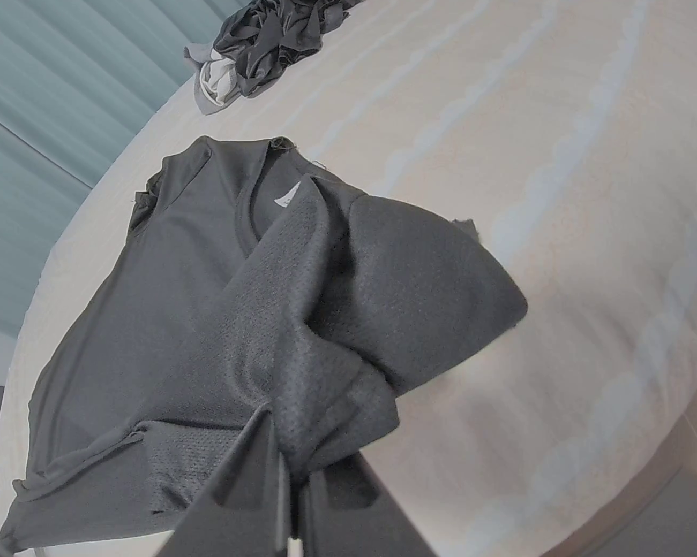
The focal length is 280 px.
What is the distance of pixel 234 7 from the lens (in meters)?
0.939

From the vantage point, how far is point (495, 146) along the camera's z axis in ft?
0.462

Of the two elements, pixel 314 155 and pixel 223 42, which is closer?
pixel 314 155

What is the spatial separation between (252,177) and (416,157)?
0.129 meters

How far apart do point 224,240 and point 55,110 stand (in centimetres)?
161.8

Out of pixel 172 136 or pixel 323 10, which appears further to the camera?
pixel 172 136

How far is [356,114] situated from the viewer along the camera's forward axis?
0.678 feet

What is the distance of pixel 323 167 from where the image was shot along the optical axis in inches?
7.69

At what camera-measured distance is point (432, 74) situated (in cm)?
19.0

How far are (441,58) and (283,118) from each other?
164mm

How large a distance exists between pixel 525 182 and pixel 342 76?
0.219 meters

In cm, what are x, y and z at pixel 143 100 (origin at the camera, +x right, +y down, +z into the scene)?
(-100.1, -91.0, 98.1)

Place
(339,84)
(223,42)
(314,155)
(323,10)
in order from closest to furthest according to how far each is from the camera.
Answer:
(314,155), (339,84), (223,42), (323,10)

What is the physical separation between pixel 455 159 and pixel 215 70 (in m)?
0.414

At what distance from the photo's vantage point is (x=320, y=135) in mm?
215

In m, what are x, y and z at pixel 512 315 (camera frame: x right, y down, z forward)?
(0.066, 0.015, 0.106)

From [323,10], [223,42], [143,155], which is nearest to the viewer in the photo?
[223,42]

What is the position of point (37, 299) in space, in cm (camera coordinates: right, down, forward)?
(-109.4, 10.3, 60.2)

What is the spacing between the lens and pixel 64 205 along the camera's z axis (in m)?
1.009

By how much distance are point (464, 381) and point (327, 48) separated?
1.323 ft

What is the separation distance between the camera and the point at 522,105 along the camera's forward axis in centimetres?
14.3

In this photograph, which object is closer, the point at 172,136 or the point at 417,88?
the point at 417,88

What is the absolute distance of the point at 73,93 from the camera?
0.733 metres
